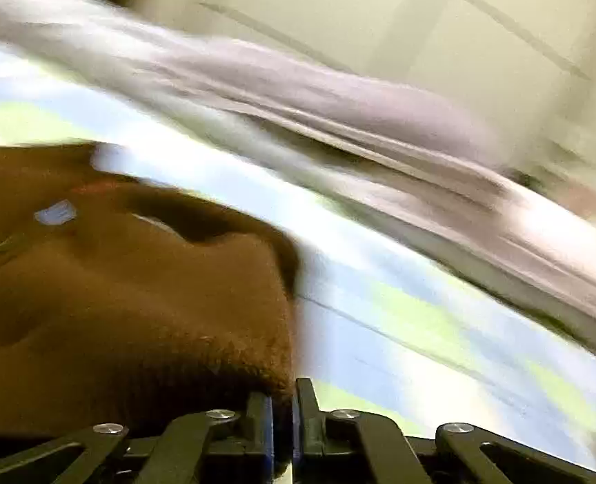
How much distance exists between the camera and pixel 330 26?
217.2cm

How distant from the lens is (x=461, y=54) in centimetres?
218.6

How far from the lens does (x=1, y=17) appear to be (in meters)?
0.785

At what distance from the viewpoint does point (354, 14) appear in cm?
214.4

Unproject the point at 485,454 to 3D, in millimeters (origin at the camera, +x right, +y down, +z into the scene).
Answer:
(32, 35, 78)

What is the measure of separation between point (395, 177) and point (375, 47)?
58.85 inches

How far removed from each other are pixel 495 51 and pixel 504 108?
0.278 m

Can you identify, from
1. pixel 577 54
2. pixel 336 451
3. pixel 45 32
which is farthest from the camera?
pixel 577 54

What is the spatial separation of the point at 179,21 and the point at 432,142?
5.564 ft

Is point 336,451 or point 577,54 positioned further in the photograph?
point 577,54

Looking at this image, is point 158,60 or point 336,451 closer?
point 336,451

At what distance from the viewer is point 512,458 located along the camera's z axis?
7.5 cm

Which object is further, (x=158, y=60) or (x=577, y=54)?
(x=577, y=54)

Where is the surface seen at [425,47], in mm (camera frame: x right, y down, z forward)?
(580, -883, 2186)

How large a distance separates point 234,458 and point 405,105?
38.30 inches

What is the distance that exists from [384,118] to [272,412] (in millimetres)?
915

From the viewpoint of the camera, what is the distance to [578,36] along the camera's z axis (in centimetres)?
208.5

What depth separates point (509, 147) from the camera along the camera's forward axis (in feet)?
7.687

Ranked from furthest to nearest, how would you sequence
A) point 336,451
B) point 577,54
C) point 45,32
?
point 577,54, point 45,32, point 336,451

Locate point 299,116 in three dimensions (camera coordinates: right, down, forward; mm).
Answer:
(3, -233, 938)

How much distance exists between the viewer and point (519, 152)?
234.4 centimetres

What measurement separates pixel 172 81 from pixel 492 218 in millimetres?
641

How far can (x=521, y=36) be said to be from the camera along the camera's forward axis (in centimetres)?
212.3
